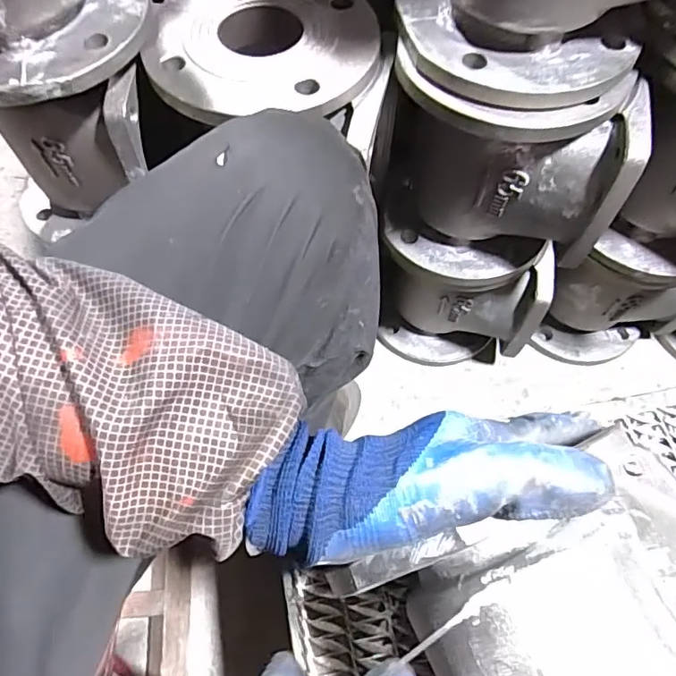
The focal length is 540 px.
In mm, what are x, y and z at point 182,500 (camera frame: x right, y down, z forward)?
(-65, 68, 227)

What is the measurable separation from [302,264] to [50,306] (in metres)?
0.121

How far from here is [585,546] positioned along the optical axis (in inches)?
10.04

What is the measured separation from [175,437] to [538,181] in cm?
34.6

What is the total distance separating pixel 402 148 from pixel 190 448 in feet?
1.496

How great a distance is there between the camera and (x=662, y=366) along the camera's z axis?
2.268ft

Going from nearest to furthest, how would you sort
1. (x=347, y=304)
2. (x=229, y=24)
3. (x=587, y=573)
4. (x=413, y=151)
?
(x=587, y=573), (x=347, y=304), (x=229, y=24), (x=413, y=151)

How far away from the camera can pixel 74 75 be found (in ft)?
1.205

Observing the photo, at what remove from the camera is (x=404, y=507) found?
0.214m

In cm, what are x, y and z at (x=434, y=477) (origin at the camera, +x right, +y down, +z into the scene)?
(3.9, 5.6, 21.8)

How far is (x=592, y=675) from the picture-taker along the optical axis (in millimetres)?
232

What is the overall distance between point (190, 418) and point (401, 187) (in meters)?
0.420

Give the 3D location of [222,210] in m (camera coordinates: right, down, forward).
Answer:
(-0.058, -0.064, 0.272)

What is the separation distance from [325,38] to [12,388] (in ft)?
1.086

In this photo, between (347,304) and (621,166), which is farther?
(621,166)

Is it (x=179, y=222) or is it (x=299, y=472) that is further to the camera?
(x=179, y=222)

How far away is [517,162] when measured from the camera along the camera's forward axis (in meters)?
0.425

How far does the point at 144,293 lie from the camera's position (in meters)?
0.246

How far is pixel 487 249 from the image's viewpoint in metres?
0.531

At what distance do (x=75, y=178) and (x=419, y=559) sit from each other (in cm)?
44.5

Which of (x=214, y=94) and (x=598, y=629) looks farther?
(x=214, y=94)

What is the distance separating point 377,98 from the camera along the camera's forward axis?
0.404 m

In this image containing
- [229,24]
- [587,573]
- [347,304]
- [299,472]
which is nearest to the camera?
[299,472]
